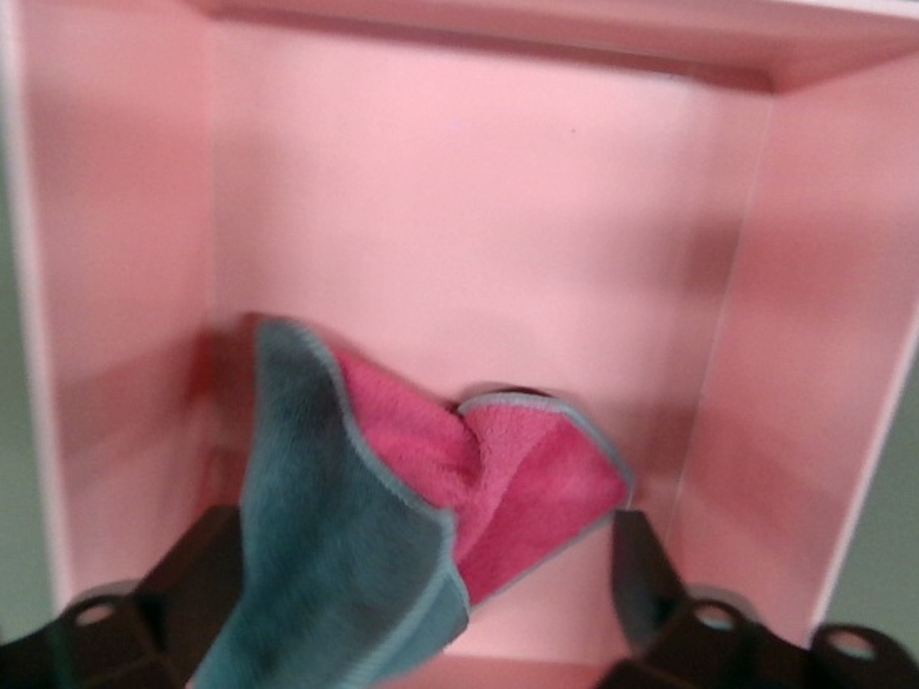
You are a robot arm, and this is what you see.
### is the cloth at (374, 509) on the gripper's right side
no

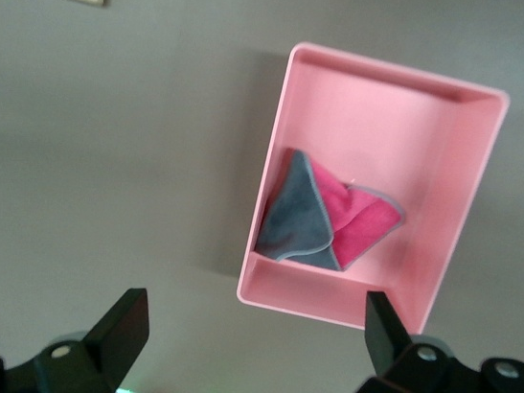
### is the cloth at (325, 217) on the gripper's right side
yes

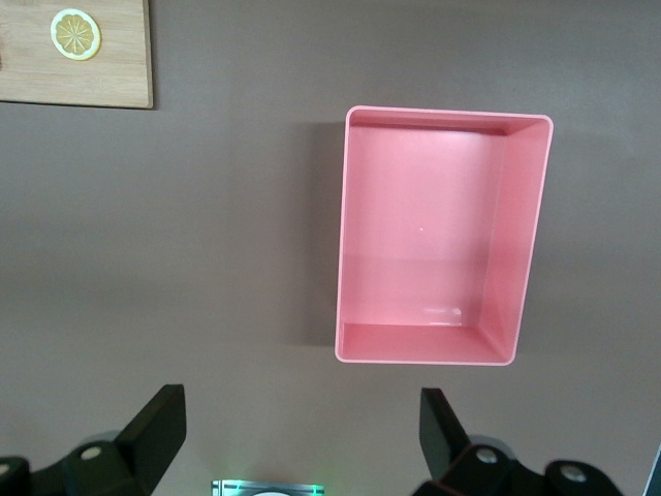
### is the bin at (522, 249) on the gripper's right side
yes

